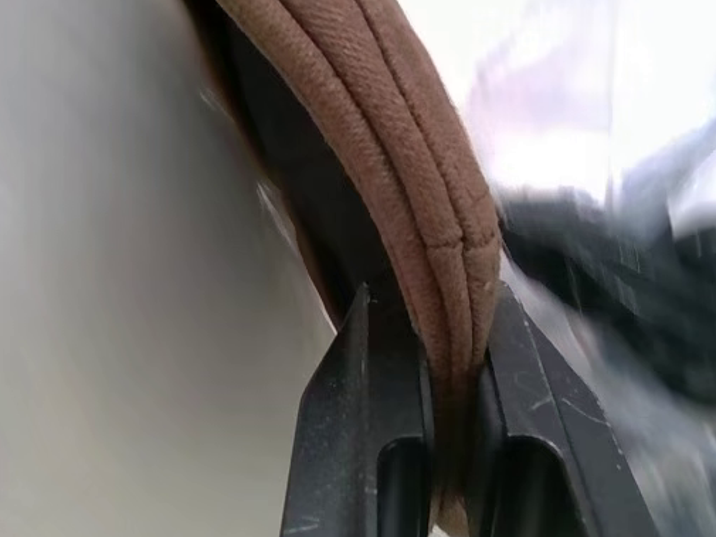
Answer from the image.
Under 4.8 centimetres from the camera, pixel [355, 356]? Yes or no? no
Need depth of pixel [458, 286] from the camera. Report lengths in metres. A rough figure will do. About 0.06 metres from the camera.
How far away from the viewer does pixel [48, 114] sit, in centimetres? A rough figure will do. 12 centimetres, roughly.
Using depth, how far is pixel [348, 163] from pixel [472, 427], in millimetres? Looks like 37 millimetres.
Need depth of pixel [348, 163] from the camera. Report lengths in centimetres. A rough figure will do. Around 6 centimetres.
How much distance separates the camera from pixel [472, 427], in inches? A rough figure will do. Roughly 3 inches from the viewpoint.
